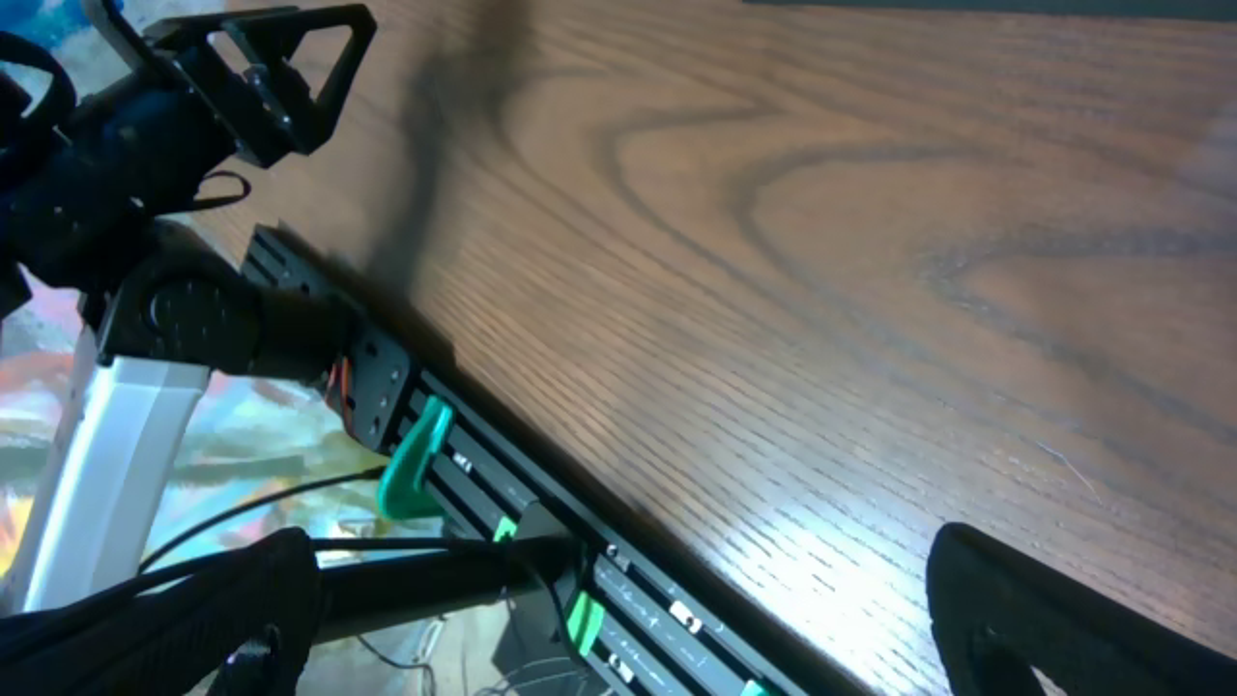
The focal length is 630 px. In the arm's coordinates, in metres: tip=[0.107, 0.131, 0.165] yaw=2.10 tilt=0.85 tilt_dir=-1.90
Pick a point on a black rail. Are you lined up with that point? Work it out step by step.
Black rail: at (619, 579)
Where the gripper would land, going straight down: (895, 507)
Gap right in the picture ≈ -0.115 m
Gap up in the picture ≈ -0.036 m
Picture right, in the arm's axes = (cos(yaw), sin(yaw)) = (cos(2.10), sin(2.10)) = (-0.505, 0.863)
Picture up, in the arm's axes = (-sin(yaw), cos(yaw)) = (-0.863, -0.505)
Move = gap right × picture right + gap up × picture up = -0.115 × (-0.505, 0.863) + (-0.036) × (-0.863, -0.505) = (0.089, -0.081) m
Target = tip + move = (0.107, 0.131) + (0.089, -0.081) = (0.196, 0.050) m
Length of the move = √(0.089² + (-0.081)²) = 0.120 m
Lined up (within 0.02 m)? 0.120 ≥ 0.02, so no
